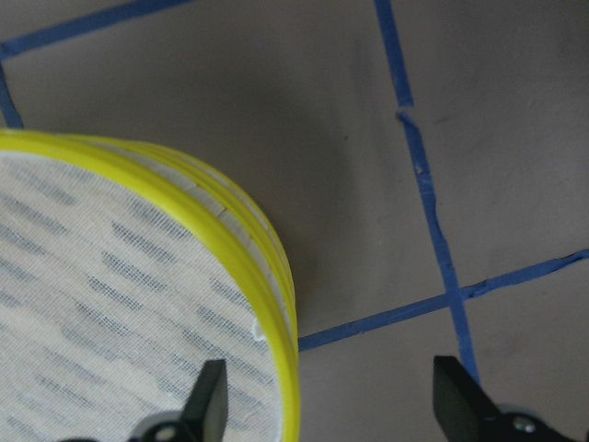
Input: Is point 206,401 farther from the camera than point 375,343?
Output: no
Input: How far would I have to move to get from point 408,417 to point 48,44 in a straight line? Answer in a sentence.
Output: The direct distance between point 408,417 and point 48,44 works out to 13.6 inches.
Input: How far from the camera would you say point 408,417 is? Answer in a sentence.
Output: The distance between the lens and point 408,417 is 12.2 inches.
Input: Are the camera and point 534,110 separated by more than 5.3 inches?
Output: yes
Input: Distance, point 206,401 to point 534,110? Answer in a sentence.
Output: Measured point to point, point 206,401 and point 534,110 are 10.7 inches apart.
Input: How far does point 459,115 lie from the point of view of this shot? Answer in a sentence.
Output: Measured from the camera, point 459,115 is 11.0 inches away.
Input: Can you tell how far point 48,44 is from the camera? Answer in a sentence.
Output: In this image, the depth of point 48,44 is roughly 10.3 inches.
